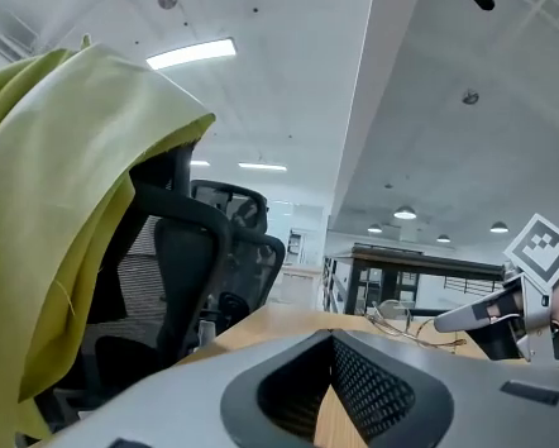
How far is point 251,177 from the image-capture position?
237.39 inches

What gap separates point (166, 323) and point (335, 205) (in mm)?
4145

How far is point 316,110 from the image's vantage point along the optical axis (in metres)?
3.43

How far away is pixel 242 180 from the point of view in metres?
6.00

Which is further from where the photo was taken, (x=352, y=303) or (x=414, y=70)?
(x=414, y=70)

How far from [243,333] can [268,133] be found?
480.5cm

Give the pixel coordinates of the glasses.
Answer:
[396, 314]

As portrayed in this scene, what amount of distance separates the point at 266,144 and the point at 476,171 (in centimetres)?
526.8

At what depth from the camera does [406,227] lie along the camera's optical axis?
5.44 meters

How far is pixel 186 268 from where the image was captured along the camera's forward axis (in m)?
0.35

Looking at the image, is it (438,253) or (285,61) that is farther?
(438,253)

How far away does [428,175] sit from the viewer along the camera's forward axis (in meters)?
3.65

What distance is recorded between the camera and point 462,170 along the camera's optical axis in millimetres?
2966

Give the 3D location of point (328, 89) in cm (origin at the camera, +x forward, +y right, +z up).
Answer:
(284.1, 72.1, 233.4)

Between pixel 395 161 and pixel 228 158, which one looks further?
pixel 228 158

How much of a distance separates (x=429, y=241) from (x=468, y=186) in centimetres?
262.6

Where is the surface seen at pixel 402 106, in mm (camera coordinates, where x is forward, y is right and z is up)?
(2324, 1819, 1904)

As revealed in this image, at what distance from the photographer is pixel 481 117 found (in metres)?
1.70
